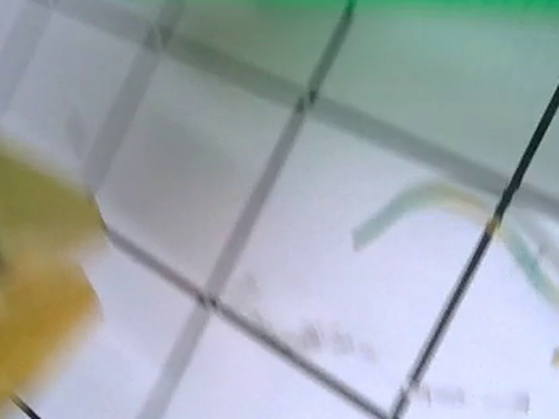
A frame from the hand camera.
Find the distance between pixel column 73, row 99 and pixel column 79, row 166. (Unit: cm) Leave out the unit.
Answer: 4.1
Which one is more distant from the lens: pixel column 277, row 410 or pixel column 73, row 99?
Answer: pixel column 73, row 99
I'm trying to tell which is farther from the camera, pixel column 310, row 23 or pixel column 506, row 182.
Answer: pixel column 310, row 23
Estimate how far from the lens pixel column 292, row 382 is. (Unit: cm) Leave out the unit.
Answer: 26.2
Guess how far pixel column 503, row 190 is from the lens. (Unit: cm) Leave out the unit.
Answer: 23.4
Checking: how far is pixel column 79, row 166 from my camera right now in cm? Leave out the unit.
Answer: 34.7
